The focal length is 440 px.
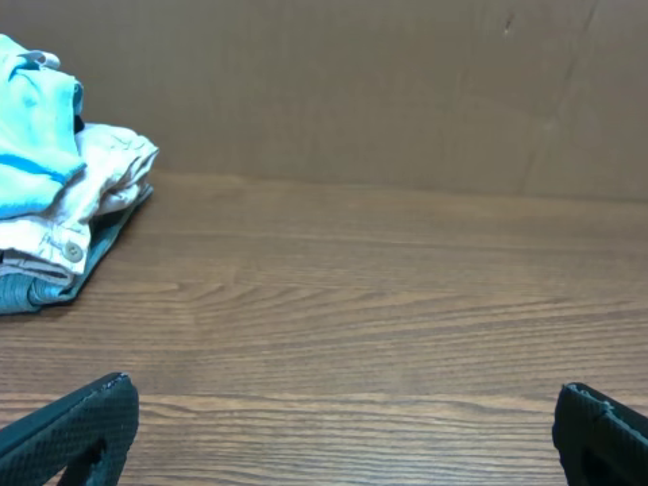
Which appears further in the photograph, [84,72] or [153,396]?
[84,72]

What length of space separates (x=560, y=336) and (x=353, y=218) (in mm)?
262

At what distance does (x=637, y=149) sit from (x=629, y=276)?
0.250 metres

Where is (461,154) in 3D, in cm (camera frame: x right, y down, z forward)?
(19.2, -12.4, 60.4)

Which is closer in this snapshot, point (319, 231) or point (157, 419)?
point (157, 419)

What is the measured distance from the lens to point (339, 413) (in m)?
0.291

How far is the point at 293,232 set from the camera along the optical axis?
49.2cm

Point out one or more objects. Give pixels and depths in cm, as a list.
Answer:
- brown cardboard wall (388, 81): 54.4 cm

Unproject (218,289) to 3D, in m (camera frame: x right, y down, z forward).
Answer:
(-0.093, 0.041, 0.394)

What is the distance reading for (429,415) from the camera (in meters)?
0.294

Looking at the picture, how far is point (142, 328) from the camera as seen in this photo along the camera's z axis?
345 mm

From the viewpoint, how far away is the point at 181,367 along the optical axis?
315mm

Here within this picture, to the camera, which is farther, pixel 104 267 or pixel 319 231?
pixel 319 231

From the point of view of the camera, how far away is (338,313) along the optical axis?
378 millimetres

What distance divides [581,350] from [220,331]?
30.1cm

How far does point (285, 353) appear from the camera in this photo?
33.5cm

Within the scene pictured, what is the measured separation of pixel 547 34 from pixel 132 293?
0.543m

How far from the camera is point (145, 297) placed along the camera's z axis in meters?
0.377
